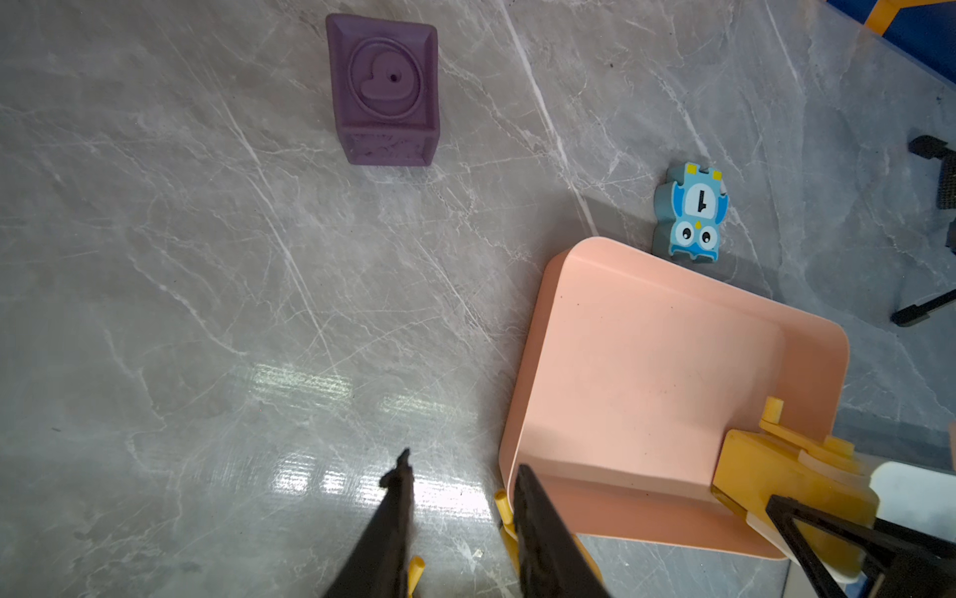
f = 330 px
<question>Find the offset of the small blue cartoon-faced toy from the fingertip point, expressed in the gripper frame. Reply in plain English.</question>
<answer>From the current fingertip position, the small blue cartoon-faced toy is reached by moving 17.6 cm right, 3.1 cm up and 20.2 cm forward.</answer>
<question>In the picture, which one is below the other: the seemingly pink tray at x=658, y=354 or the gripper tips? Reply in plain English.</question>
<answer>The gripper tips appear below the seemingly pink tray at x=658, y=354 in the picture.</answer>
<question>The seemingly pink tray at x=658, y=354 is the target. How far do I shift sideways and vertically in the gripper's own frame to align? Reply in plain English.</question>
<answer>The alignment correction needed for the seemingly pink tray at x=658, y=354 in gripper coordinates is 16.0 cm right and 8.1 cm down.</answer>
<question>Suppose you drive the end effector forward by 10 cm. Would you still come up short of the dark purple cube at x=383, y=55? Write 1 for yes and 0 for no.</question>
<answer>1</answer>
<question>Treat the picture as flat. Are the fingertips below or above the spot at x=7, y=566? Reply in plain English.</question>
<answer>In the picture, the fingertips are above the spot at x=7, y=566.</answer>
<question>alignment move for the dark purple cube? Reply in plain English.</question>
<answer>You point straight at the dark purple cube after moving 4.4 cm left and 11.4 cm up.</answer>
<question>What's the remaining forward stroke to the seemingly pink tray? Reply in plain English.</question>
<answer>Depth-wise, along the approach, the seemingly pink tray lies in front of the fingers by 16.7 cm.</answer>
